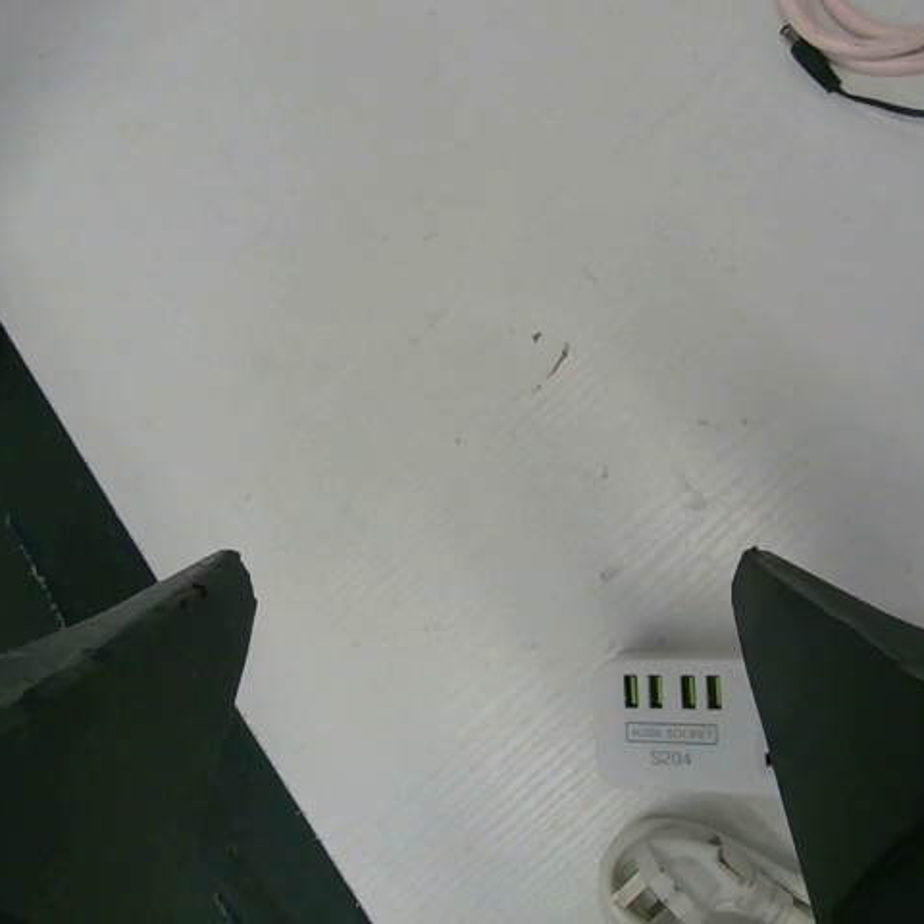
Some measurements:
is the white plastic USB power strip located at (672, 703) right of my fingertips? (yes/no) Yes.
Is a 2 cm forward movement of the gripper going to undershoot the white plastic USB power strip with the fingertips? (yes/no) Yes.
